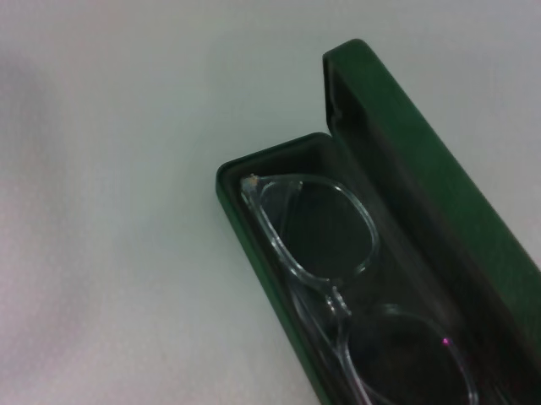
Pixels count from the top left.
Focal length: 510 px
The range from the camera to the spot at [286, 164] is 256 mm.
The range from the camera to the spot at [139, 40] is 307 mm.
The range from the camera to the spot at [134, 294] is 229 mm.
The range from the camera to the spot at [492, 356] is 195 mm.
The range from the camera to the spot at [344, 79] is 207 mm.
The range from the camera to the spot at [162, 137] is 274 mm.
